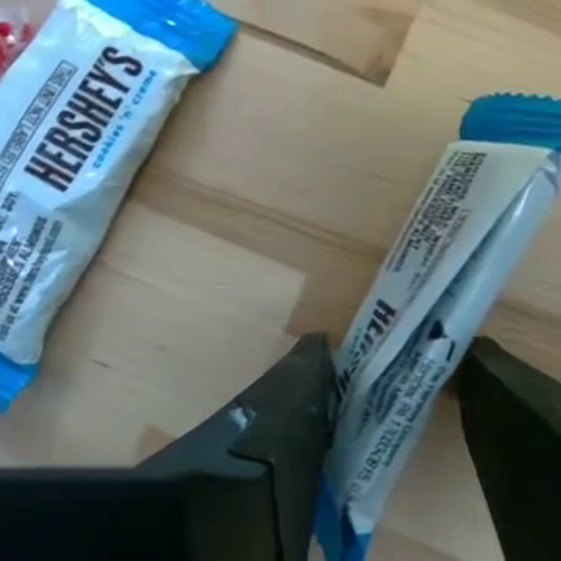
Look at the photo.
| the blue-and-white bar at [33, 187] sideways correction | left by 6.8 cm |
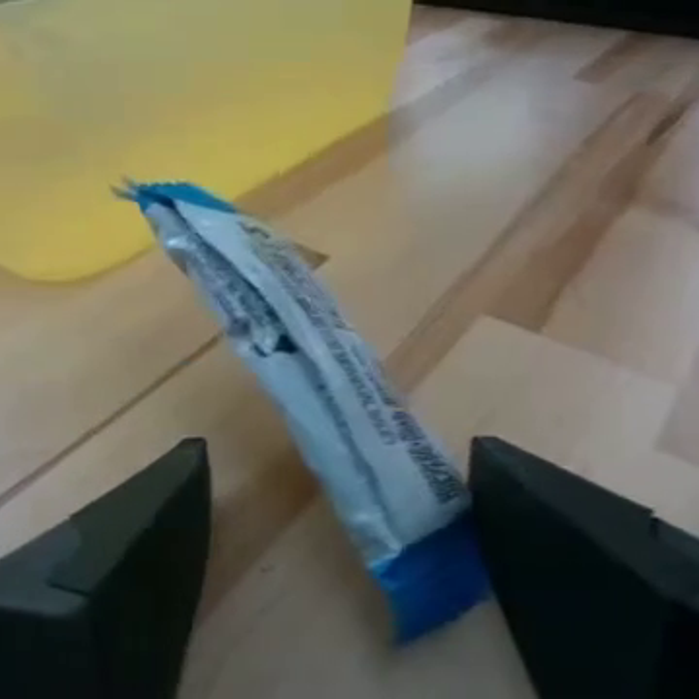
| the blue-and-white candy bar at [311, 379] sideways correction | left by 0.6 cm |
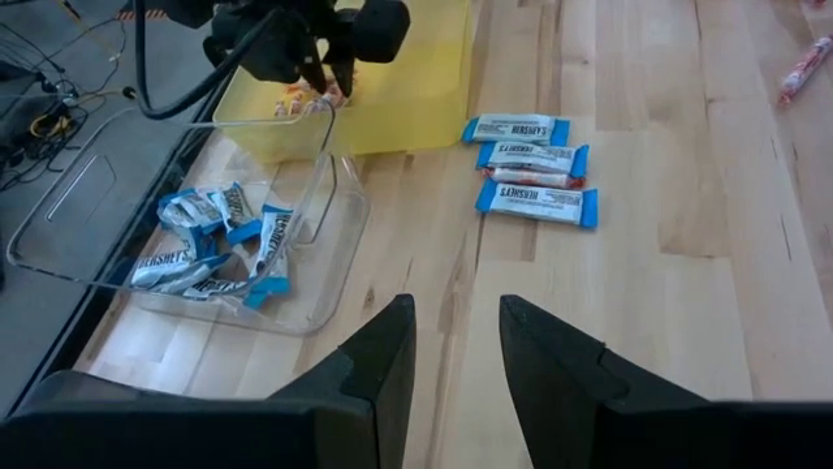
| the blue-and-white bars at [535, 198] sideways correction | right by 8.3 cm |
